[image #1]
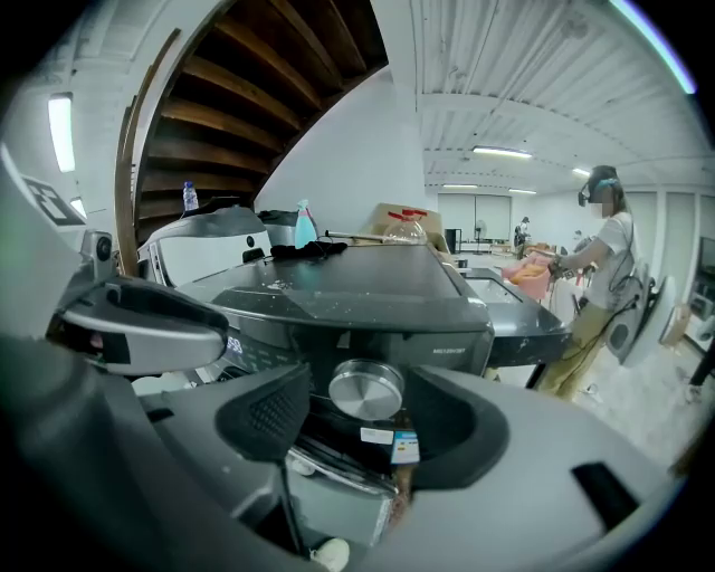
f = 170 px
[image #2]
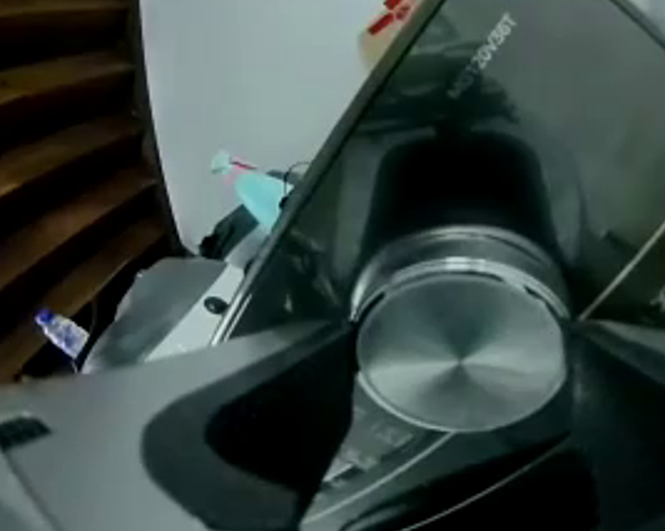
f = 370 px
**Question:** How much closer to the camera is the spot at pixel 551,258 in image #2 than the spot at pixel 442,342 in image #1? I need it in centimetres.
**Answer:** 2.2 centimetres

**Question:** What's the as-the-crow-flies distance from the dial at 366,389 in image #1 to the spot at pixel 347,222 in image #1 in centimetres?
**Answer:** 160.5 centimetres

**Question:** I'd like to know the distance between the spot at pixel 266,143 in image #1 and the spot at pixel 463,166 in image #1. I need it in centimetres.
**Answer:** 489.4 centimetres

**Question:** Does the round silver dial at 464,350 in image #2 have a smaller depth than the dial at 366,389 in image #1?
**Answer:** yes

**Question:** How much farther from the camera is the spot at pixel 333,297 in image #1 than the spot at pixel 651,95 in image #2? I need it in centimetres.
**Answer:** 12.0 centimetres

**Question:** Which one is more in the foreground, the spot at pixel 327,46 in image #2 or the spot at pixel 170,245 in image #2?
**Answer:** the spot at pixel 327,46 in image #2

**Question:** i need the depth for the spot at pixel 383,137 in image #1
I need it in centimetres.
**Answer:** 124.5 centimetres

